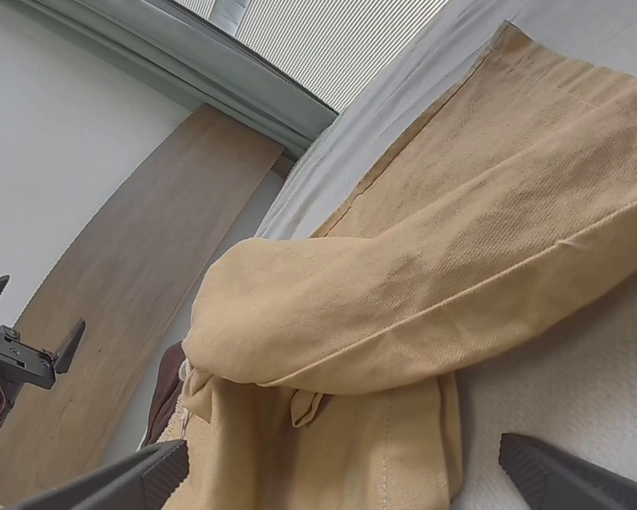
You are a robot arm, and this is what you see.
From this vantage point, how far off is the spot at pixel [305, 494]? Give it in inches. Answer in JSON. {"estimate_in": 4.9}
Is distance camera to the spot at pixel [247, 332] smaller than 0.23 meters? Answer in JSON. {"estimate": true}
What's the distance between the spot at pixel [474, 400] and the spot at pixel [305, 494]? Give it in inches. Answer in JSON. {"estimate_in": 3.4}
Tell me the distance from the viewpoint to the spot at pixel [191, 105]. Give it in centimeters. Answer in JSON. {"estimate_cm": 132.0}
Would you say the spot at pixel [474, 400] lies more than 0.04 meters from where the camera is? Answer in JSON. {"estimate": true}
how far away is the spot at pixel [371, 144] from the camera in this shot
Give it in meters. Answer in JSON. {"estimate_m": 0.396}
